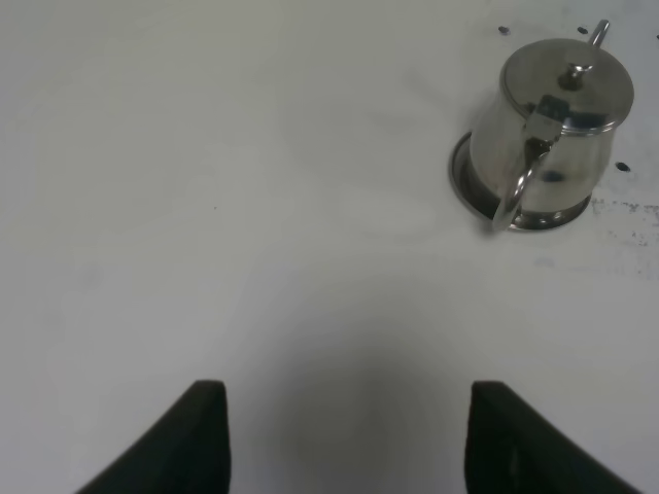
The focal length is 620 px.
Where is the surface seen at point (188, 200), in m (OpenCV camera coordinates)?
(-0.095, -0.033, 0.409)

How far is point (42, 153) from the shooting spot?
0.424 metres

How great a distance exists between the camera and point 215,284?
372 millimetres

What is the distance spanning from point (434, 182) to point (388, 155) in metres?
0.038

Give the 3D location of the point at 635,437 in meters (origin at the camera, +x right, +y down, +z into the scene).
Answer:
(0.159, 0.099, 0.332)

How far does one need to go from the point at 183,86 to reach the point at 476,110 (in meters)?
0.221

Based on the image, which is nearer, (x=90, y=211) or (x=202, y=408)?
(x=202, y=408)

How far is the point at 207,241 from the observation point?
390 millimetres

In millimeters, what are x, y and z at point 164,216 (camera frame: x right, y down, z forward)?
(-108, -21, 400)

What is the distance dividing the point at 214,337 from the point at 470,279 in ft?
0.517

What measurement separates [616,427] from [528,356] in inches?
2.21

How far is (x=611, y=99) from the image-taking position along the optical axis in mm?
330

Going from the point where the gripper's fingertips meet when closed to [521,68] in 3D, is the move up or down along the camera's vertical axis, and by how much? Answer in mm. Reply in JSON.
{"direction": "up", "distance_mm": 130}

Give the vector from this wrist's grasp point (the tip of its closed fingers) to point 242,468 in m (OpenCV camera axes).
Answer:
(-0.049, 0.078, 0.187)

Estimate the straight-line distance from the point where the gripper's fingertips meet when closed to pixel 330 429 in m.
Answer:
0.211

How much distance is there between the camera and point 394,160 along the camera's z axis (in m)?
0.440

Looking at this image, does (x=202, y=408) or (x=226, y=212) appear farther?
(x=226, y=212)

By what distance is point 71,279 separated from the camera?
36.8 cm

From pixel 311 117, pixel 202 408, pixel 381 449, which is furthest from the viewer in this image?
pixel 311 117

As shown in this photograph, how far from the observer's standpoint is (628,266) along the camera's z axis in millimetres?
398

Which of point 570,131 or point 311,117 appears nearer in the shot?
point 570,131

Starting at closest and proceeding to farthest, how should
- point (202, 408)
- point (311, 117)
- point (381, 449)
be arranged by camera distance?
point (202, 408)
point (381, 449)
point (311, 117)

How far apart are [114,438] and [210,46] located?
0.317 meters

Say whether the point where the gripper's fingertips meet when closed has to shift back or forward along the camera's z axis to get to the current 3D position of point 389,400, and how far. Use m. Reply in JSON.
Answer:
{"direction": "forward", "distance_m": 0.212}

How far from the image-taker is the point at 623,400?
34.4 cm

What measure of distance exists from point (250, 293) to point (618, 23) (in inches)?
16.32

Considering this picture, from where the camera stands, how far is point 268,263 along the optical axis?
15.09 inches
